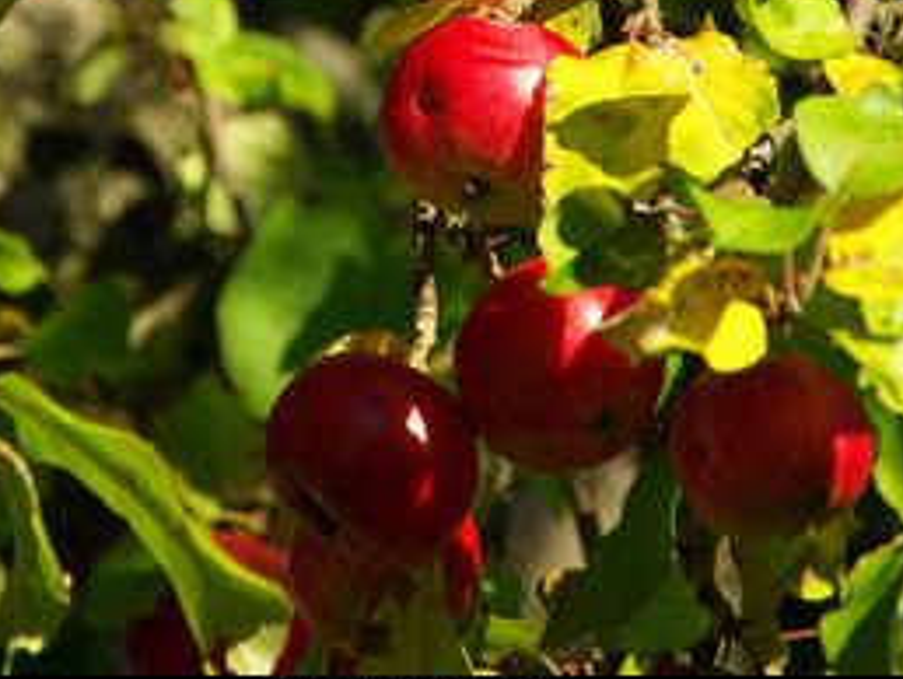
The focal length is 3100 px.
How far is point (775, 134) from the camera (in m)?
0.744
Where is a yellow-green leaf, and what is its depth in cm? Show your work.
Position in the image: (722, 106)
Edge pixels: (705, 180), (729, 36)
Span in the image = sqrt((729 - 705)^2 + (180 - 36)^2) = 146 px
True span: about 3.4 cm
Distance = focal length * true span / span in the image = 3100 * 3.4 / 146 = 72.2 cm
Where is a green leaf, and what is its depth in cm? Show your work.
Position in the image: (152, 519)
Edge pixels: (8, 376), (278, 649)
Span in the image = sqrt((278 - 8)^2 + (649 - 376)^2) = 384 px
True span: about 10.5 cm
Distance = focal length * true span / span in the image = 3100 * 10.5 / 384 = 84.8 cm
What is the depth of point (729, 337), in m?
0.672
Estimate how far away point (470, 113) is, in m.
0.743
